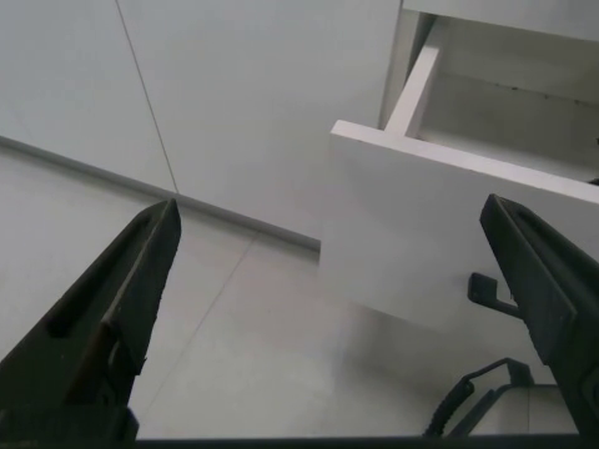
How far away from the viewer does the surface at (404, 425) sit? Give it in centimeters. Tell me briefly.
66.6 cm, roughly.
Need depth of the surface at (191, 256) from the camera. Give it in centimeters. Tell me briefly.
87.7 cm.
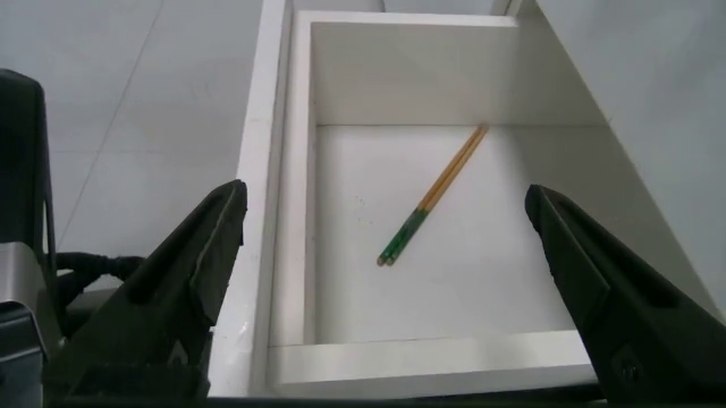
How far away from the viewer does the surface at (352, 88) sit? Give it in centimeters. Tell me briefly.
41.3 cm, roughly.
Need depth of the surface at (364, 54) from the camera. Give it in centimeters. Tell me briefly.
38.1 cm.
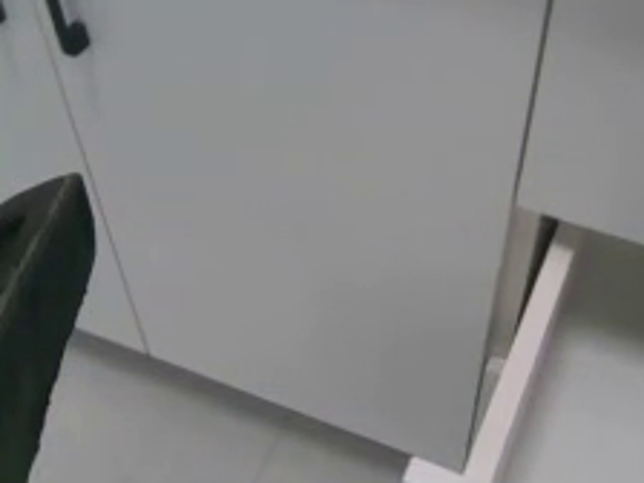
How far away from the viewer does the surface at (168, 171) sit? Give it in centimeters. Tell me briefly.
83.3 cm, roughly.
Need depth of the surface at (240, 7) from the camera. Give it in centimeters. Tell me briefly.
65.4 cm.
